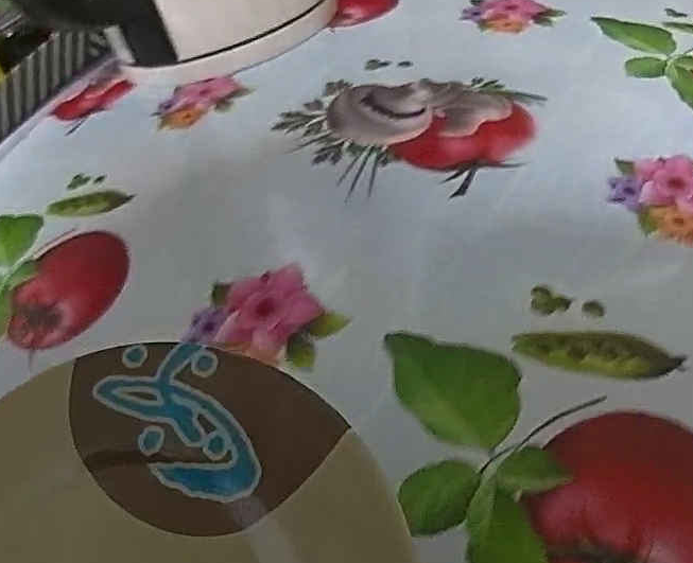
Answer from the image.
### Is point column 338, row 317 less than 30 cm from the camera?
Yes

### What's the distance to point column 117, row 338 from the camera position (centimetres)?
Roughly 24.5 cm

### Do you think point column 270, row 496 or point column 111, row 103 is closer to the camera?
Point column 270, row 496

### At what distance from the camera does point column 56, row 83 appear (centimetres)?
Roughly 42.4 cm

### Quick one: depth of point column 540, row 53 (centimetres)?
Roughly 31.9 cm

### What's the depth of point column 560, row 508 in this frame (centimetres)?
Roughly 16.6 cm

